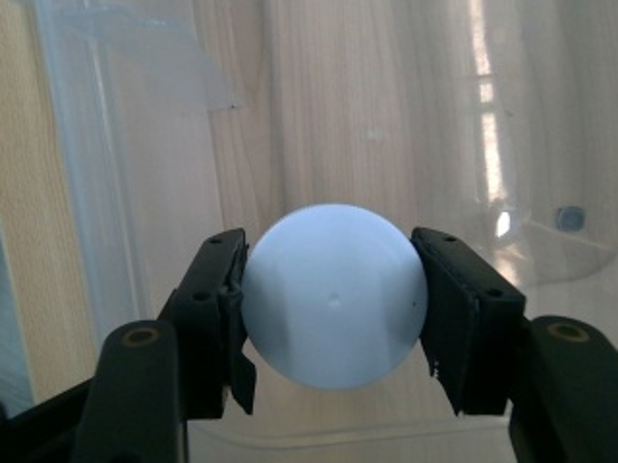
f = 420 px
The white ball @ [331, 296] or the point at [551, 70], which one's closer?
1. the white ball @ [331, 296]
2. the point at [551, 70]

1

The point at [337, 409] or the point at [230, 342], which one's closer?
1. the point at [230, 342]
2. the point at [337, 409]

1

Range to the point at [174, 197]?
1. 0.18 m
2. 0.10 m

1

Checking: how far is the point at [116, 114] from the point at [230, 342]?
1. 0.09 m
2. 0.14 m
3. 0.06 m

2

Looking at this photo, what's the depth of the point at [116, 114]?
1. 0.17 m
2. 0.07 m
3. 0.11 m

1

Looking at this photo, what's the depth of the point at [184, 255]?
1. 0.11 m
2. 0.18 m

2

